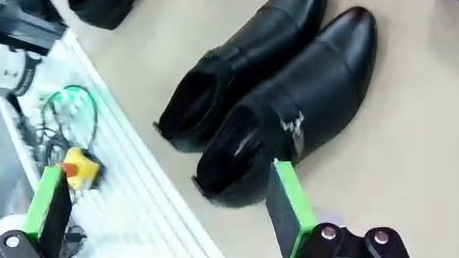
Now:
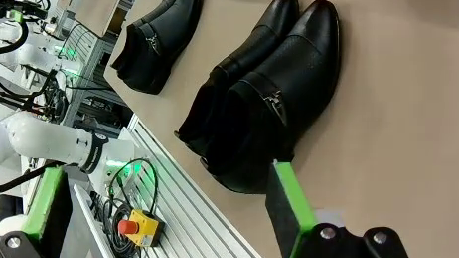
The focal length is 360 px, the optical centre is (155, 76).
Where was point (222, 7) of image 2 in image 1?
out of view
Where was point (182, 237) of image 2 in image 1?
[123, 186]
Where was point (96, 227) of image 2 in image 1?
[24, 151]
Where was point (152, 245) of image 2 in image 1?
[90, 188]
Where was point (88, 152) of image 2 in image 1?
[20, 76]
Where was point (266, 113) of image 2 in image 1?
[282, 142]
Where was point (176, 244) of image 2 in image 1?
[116, 189]
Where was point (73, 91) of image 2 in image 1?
out of view
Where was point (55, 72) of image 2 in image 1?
out of view
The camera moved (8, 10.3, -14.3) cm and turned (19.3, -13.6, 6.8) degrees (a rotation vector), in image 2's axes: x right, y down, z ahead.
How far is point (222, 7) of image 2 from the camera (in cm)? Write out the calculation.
Same point in image 1: out of view, so can't triangulate
Estimated depth ≈ 71.6 cm
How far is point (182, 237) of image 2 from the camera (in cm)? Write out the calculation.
Same point in image 1: (123, 186)
Lens distortion: too large to triangulate
Estimated depth ≈ 77.6 cm
